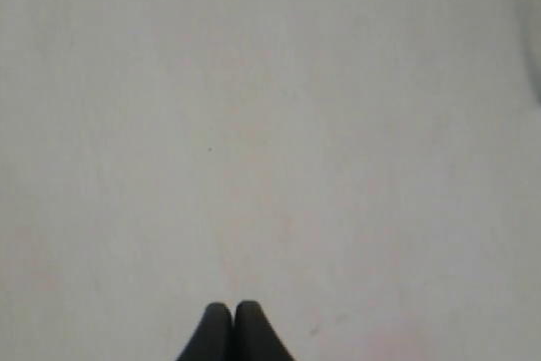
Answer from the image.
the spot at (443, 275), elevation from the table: 0 millimeters
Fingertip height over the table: 141 millimeters
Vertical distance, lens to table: 257 millimeters
